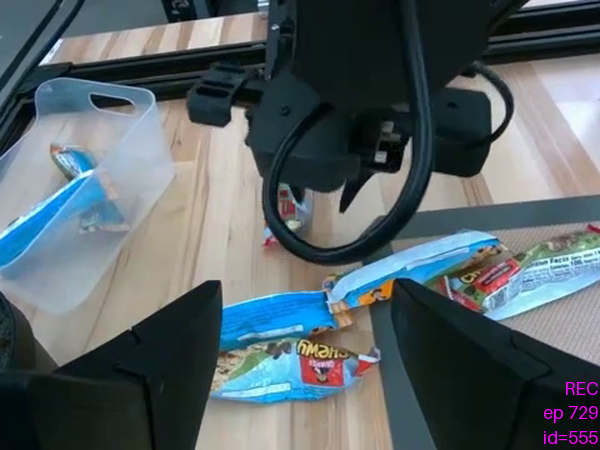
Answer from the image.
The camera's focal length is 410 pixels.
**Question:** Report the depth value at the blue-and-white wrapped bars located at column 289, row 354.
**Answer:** Its depth is about 259 mm.

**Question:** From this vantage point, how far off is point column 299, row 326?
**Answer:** 266 mm.

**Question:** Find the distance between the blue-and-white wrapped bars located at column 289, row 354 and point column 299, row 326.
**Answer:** ~19 mm

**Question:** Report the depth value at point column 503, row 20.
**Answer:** Its depth is about 414 mm.

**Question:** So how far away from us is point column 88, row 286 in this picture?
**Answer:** Somewhere near 320 mm.

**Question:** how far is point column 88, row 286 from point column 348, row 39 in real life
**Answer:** Best guess: 290 mm.

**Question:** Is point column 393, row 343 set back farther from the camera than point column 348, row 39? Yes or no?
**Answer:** Yes

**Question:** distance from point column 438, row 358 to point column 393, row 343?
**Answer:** About 202 mm.

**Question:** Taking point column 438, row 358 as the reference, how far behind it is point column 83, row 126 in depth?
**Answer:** 333 mm behind.

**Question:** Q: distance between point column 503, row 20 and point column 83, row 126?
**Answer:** approx 444 mm

